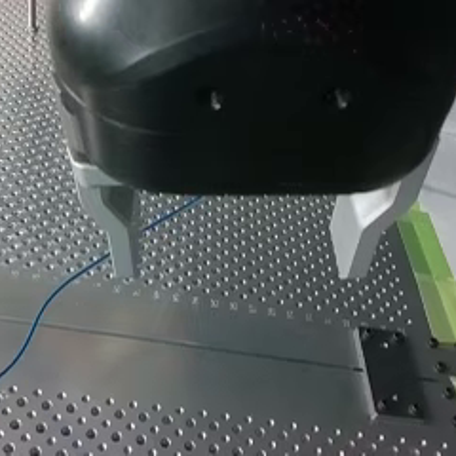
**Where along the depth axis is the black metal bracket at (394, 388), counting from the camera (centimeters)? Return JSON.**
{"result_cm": 55}

